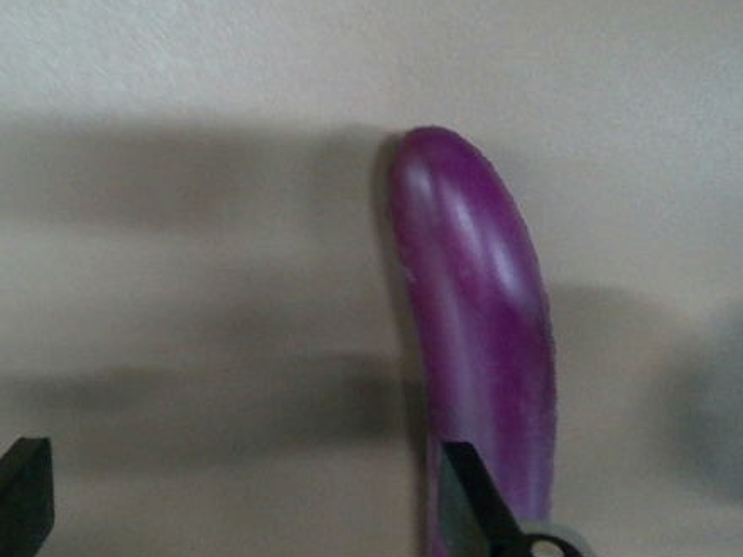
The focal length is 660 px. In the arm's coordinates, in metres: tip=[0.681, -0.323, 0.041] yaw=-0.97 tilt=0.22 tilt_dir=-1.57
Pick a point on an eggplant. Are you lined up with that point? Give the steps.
Eggplant: pixel (478, 319)
Going straight down, the gripper lands at: (229, 369)
Gap right in the image ≈ 0.067 m
Gap up in the image ≈ 0.025 m
Image right, in the arm's axes = (cos(yaw), sin(yaw)) = (cos(-0.97), sin(-0.97)) = (0.565, -0.825)
Image up, in the arm's axes = (-sin(yaw), cos(yaw)) = (0.825, 0.565)
Move = gap right × image right + gap up × image up = 0.067 × (0.565, -0.825) + 0.025 × (0.825, 0.565) = (0.058, -0.041) m
Target = tip + move = (0.681, -0.323) + (0.058, -0.041) = (0.739, -0.364) m
Distance to move = √(0.058² + (-0.041)²) = 0.071 m
Lined up (within 0.02 m)? 0.071 ≥ 0.02, so no
